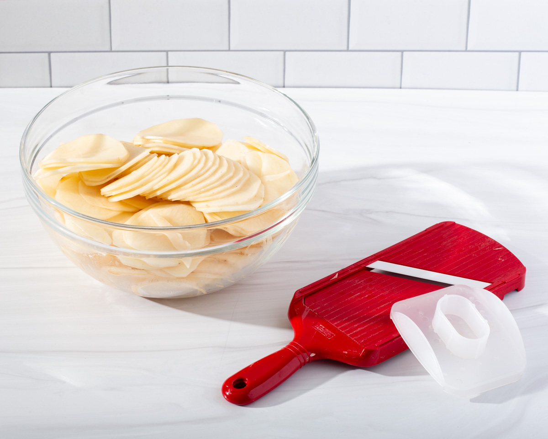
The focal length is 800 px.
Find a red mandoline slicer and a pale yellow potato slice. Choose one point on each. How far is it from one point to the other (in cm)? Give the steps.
Red mandoline slicer: pixel (371, 300), depth ≈ 60.6 cm
Pale yellow potato slice: pixel (164, 238), depth ≈ 54.9 cm
Difference in the image plane ≈ 15.6 cm
Depth difference = 60.6 − 54.9 = 5.7 cm
Total distance = √(difference in the image plane² + depth difference²) = √(15.6² + 5.7²) = 16.6 cm
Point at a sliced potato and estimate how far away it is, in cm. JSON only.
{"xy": [182, 134], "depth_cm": 66.8}
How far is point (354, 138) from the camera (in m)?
0.873
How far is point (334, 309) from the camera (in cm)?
59.7
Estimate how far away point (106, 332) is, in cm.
59.5
